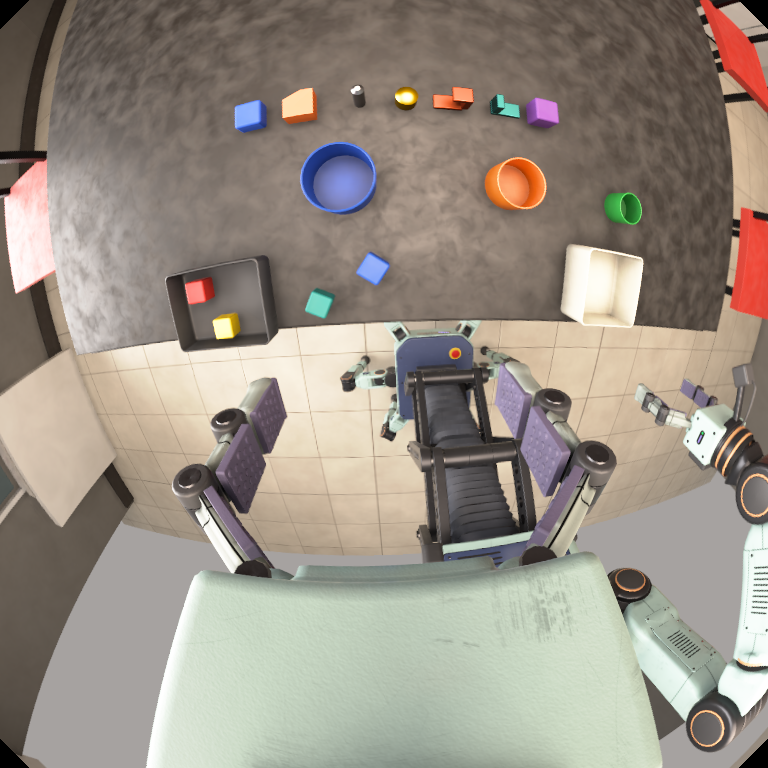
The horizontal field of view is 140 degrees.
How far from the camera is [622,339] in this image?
4.830ft

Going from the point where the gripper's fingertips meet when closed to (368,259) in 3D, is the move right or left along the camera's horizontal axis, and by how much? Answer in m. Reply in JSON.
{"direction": "left", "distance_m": 0.025}

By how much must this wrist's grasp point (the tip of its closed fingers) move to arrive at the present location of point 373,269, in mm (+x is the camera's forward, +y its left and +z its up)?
(303, 18, 173)

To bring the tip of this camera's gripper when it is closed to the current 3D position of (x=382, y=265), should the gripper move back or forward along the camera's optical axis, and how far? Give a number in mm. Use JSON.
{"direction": "forward", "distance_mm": 300}

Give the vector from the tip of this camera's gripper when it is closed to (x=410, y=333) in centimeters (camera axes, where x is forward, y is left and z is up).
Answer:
(107.1, -10.1, 20.1)

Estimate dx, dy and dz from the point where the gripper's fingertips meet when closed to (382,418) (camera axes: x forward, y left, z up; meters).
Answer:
(1.553, 0.011, -0.182)

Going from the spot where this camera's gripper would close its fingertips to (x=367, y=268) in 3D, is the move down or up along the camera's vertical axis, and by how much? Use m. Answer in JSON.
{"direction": "up", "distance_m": 0.174}

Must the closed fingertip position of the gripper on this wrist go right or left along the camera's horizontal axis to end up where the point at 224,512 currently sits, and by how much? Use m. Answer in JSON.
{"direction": "left", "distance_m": 0.046}

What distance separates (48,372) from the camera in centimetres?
122.0

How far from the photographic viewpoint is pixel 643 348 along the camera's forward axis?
149.6 cm

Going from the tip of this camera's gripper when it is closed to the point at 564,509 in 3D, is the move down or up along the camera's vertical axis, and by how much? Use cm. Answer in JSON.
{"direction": "down", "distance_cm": 2.8}

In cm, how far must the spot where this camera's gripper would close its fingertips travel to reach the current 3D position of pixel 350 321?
39.9

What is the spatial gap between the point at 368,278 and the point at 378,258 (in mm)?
34

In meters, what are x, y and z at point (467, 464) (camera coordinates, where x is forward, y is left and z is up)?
(0.633, -0.176, -0.169)

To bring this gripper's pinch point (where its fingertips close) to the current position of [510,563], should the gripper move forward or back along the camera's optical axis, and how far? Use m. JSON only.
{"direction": "back", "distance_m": 0.083}

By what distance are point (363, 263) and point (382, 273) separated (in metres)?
0.03

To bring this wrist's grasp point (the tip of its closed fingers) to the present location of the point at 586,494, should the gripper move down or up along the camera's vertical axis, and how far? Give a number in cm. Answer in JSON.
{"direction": "down", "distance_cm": 2.8}

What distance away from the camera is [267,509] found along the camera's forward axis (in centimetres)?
207.2

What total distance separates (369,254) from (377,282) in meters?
0.04

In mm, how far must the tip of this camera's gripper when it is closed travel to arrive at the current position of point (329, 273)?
396
